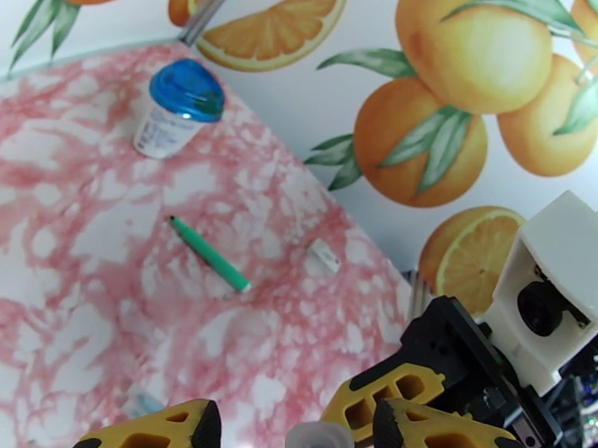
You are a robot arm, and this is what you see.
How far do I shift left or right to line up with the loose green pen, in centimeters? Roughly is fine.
10 centimetres to the left
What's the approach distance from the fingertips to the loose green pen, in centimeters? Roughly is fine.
29 centimetres
